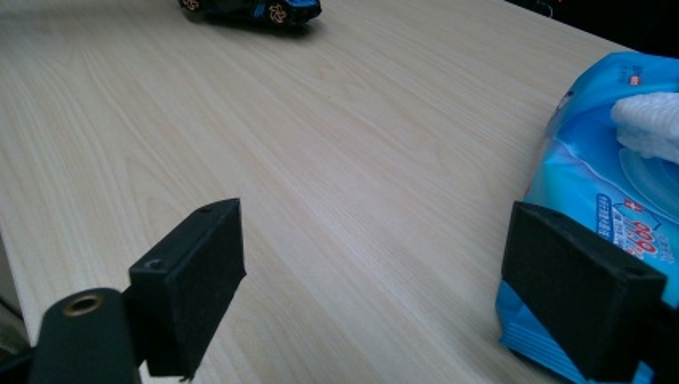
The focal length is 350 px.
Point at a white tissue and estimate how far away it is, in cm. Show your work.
Location: (649, 122)
Edges: (645, 95), (645, 156)
Size in the image = 156 - 95 = 61 px
Actual size ≈ 2.8 cm
Depth = focal length × actual size / size in the image = 350 × 2.8 / 61 = 16.1 cm
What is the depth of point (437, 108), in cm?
29.1
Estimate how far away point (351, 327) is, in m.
0.160
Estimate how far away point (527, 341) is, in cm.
14.2
